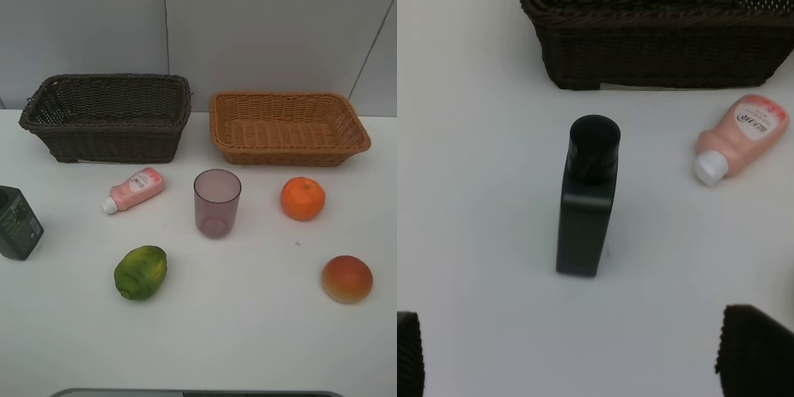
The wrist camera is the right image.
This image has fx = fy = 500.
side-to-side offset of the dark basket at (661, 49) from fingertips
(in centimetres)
right 10
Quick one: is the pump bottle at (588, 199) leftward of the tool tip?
nope
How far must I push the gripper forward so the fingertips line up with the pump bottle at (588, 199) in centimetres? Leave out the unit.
19
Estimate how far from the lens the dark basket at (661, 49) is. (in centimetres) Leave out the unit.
48
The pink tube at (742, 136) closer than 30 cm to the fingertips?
nope
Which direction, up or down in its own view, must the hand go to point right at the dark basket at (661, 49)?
up
